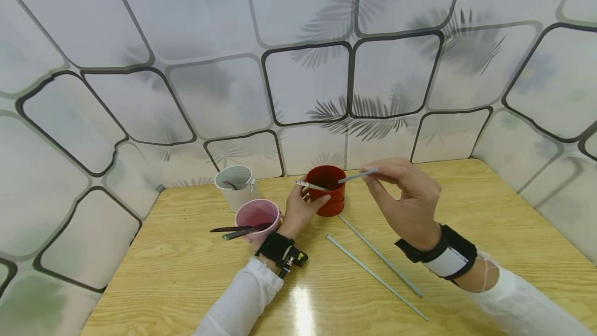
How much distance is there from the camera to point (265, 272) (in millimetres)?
396

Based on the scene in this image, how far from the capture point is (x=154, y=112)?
1.635 ft

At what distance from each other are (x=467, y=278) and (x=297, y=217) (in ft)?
0.915

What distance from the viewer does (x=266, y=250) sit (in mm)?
414

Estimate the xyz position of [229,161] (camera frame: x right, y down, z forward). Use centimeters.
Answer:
(-19.4, -2.0, 63.6)

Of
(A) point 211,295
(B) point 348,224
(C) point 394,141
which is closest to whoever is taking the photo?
(A) point 211,295

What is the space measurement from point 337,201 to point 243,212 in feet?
0.708

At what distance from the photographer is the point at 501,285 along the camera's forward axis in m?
0.287

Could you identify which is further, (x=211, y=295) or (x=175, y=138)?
(x=175, y=138)

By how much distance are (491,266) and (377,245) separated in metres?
0.227

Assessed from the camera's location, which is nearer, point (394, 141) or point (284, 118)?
point (284, 118)

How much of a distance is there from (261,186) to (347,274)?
35.2cm

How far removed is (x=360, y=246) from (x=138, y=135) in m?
0.610

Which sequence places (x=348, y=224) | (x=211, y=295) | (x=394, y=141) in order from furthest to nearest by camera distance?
(x=394, y=141) → (x=348, y=224) → (x=211, y=295)

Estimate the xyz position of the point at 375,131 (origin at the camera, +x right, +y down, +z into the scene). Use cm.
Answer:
(21.1, -10.9, 60.6)

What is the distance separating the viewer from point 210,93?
0.491 meters

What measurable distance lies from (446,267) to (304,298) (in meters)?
0.272

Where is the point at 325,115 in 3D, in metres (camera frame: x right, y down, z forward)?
(0.072, -0.148, 0.573)

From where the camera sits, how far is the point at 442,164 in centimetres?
68.8

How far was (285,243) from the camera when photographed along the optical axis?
420 millimetres

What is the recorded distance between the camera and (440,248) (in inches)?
11.69

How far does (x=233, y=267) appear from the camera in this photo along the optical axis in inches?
19.72
